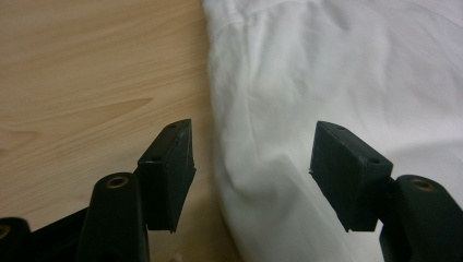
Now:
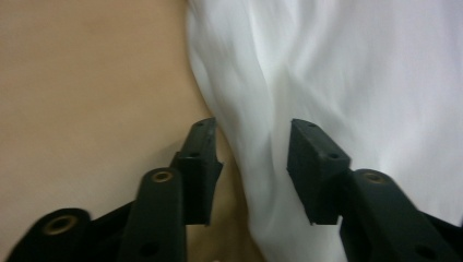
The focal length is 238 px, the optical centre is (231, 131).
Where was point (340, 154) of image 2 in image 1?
on the gripper
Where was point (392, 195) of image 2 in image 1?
on the gripper
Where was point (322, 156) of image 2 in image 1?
on the gripper
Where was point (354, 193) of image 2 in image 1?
on the gripper
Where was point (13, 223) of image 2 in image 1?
out of view
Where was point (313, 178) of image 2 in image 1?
on the gripper
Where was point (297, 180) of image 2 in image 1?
on the gripper
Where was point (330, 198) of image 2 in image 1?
on the gripper
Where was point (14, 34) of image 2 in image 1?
[153, 124]
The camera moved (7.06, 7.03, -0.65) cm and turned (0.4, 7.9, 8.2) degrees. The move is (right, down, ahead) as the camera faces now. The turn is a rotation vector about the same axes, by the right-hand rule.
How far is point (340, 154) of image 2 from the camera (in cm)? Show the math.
Same point in image 1: it moves with the camera, so can't triangulate
Estimated depth ~ 7.7 cm
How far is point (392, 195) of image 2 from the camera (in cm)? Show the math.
Same point in image 1: it moves with the camera, so can't triangulate
Estimated depth ~ 6.3 cm
